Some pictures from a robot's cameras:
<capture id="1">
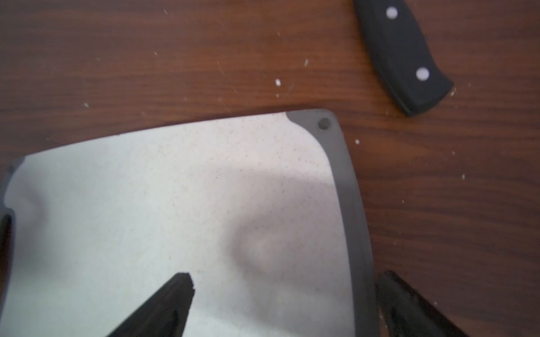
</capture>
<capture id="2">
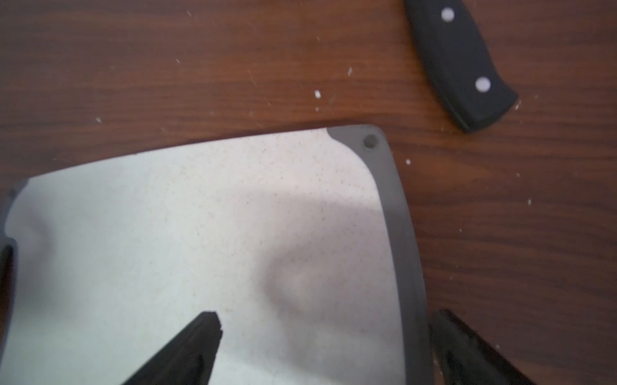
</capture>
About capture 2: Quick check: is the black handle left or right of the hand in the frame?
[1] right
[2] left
[1] right

